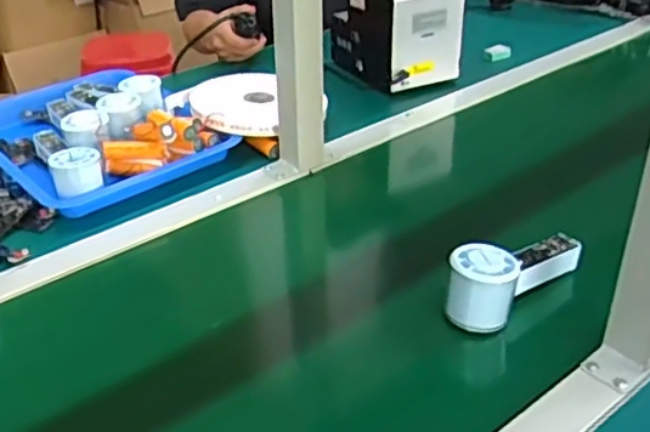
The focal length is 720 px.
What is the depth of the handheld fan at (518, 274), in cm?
65.5
